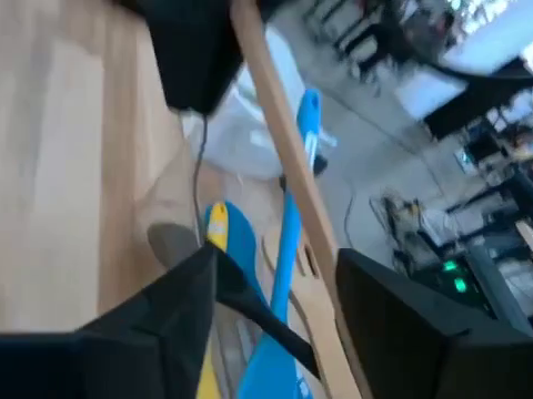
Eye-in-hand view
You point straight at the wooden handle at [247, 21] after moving 0.4 in left and 2.8 in up.
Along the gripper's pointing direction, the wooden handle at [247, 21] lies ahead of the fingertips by 2.1 in.
